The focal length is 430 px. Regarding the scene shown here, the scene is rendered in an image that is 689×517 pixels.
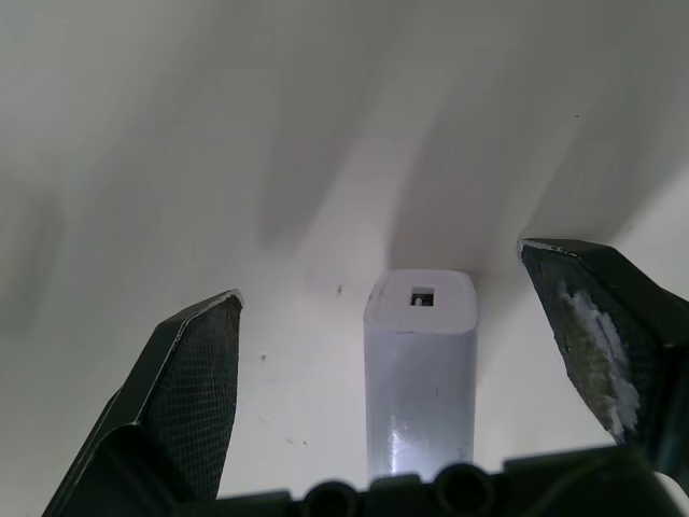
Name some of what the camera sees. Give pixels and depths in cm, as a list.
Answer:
- charger (422, 377): 8.3 cm

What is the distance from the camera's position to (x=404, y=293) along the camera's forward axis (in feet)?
0.30

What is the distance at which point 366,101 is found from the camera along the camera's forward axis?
0.338ft

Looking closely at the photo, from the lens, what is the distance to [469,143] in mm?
101

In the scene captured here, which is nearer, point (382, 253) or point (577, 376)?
point (577, 376)

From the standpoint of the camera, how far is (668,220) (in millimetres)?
97

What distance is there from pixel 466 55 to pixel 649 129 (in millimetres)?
43

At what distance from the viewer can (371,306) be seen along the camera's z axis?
8.9 cm

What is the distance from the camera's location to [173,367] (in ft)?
0.23

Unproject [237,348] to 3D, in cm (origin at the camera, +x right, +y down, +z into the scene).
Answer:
(-2.4, 2.1, 9.9)

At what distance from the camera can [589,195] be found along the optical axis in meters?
0.10

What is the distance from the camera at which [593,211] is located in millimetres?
99

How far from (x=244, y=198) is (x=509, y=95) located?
0.232 feet

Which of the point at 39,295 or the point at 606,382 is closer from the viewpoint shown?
the point at 606,382

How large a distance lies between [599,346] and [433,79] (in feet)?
0.22

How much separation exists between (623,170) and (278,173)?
0.271ft

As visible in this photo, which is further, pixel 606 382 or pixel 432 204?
pixel 432 204

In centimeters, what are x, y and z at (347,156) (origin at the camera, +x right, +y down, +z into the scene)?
(0.2, -2.6, 10.8)
